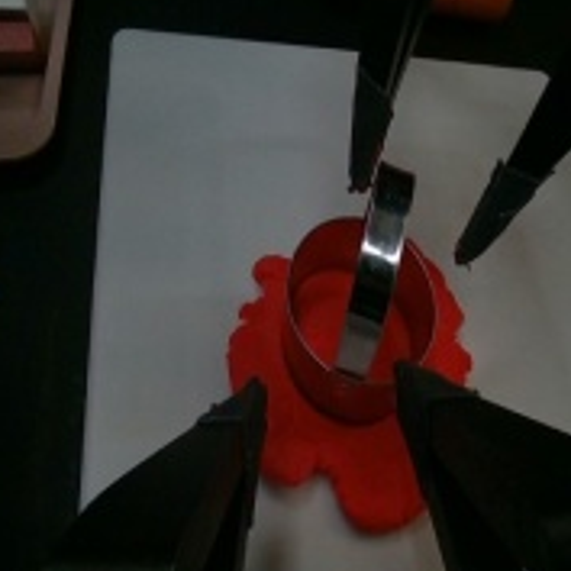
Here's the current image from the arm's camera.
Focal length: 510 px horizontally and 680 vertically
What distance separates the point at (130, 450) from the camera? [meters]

Approximately 0.185 meters.

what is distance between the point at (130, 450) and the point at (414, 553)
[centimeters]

Somewhere around 10.8 centimeters.

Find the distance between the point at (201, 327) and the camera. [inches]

The point at (201, 327) sits about 8.2 inches away.

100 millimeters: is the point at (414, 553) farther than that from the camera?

yes

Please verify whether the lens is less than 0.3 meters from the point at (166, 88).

yes

